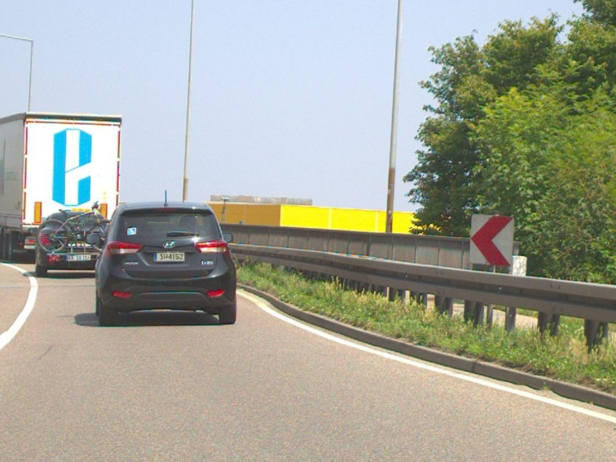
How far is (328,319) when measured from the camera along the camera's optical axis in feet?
92.9

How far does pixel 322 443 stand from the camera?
46.0 ft

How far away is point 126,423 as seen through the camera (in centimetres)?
1535

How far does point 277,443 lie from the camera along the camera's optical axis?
555 inches

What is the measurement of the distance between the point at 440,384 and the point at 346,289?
1276cm

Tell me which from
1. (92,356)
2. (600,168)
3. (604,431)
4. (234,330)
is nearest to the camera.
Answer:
(604,431)

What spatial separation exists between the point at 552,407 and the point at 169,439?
3.72 metres

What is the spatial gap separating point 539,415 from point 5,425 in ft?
12.9

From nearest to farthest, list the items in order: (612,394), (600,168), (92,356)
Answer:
(612,394), (92,356), (600,168)

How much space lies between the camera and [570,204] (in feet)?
111

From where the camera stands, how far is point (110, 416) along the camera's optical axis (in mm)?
15869

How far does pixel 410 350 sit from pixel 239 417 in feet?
23.4

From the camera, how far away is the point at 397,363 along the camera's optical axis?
21148 millimetres

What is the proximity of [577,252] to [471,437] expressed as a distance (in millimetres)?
18394

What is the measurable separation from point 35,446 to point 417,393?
489 cm

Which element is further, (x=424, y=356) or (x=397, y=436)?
(x=424, y=356)

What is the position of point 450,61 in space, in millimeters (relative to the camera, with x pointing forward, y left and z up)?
(48761, -3172, 3766)

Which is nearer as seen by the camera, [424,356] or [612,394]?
[612,394]

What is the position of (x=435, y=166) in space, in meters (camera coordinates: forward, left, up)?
(48.58, -2.83, 1.43)

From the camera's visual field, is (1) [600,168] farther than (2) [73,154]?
No

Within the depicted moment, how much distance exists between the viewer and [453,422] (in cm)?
1551

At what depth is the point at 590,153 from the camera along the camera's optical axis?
3254 centimetres

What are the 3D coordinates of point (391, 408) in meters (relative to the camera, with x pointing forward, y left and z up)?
(16.64, -0.64, -1.33)
